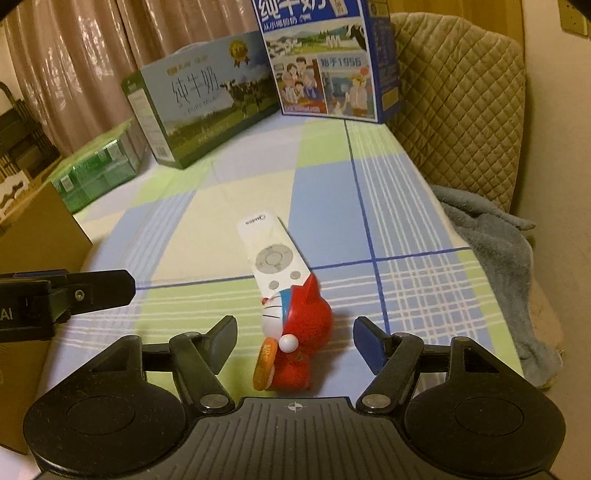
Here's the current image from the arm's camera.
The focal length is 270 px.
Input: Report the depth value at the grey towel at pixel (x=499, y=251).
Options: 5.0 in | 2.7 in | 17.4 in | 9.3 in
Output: 17.4 in
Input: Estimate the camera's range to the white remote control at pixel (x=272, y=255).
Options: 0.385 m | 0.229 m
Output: 0.229 m
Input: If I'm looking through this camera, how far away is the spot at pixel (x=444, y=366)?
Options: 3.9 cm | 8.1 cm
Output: 8.1 cm
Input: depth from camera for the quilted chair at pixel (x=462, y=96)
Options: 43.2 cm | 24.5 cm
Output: 43.2 cm
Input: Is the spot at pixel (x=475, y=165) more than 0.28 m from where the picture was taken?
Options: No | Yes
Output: Yes
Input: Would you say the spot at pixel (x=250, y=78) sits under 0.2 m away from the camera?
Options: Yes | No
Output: No
